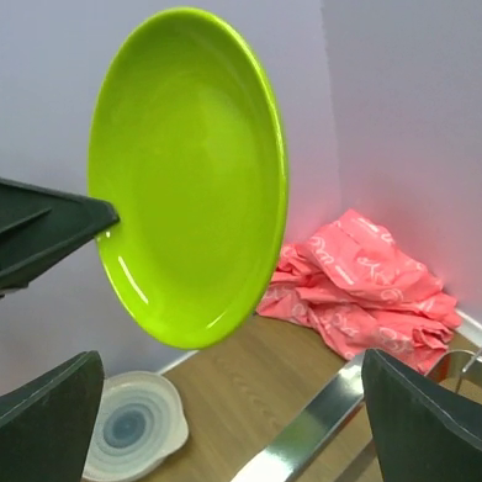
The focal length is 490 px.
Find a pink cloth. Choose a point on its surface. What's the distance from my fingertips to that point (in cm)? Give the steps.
Where the fingertips would meet: pixel (230, 362), depth ~ 14.9 cm
Pink cloth: pixel (347, 284), depth ~ 71.0 cm
Ahead = object depth - fingertip depth = 71.0 - 14.9 = 56.1 cm
Right of the fingertips ~ 14.8 cm
Down from the fingertips ~ -4.1 cm
Straight-line distance = sqrt(ahead**2 + right**2 + down**2) = sqrt(56.1**2 + 14.8**2 + (-4.1)**2) = 58.2 cm
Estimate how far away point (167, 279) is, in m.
0.261
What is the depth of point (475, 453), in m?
0.075
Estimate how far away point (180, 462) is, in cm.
69.1
